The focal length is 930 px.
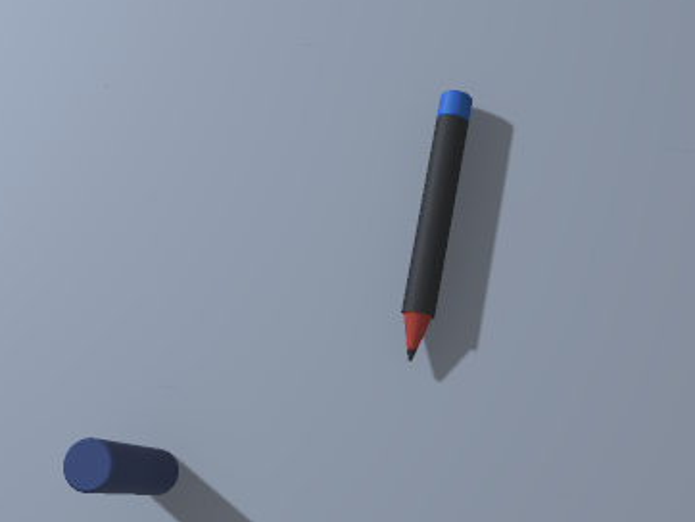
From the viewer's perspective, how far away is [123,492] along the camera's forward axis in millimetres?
373

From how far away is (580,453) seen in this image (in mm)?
390

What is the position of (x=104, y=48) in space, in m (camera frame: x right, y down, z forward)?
(-0.123, -0.107, 0.480)

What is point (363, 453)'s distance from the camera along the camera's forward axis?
0.406 m

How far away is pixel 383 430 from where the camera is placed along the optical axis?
407mm

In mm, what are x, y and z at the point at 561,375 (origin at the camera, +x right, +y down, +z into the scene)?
(92, 49, 400)

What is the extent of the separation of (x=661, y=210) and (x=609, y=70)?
0.070 meters

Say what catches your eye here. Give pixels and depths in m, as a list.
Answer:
- marker (434, 215): 0.412 m
- cylinder (119, 469): 0.354 m

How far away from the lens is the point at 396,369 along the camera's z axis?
413mm

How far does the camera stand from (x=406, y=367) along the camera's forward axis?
1.353 feet

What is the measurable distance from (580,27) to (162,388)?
0.256 m

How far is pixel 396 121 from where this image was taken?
0.443m

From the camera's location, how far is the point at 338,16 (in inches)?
18.19
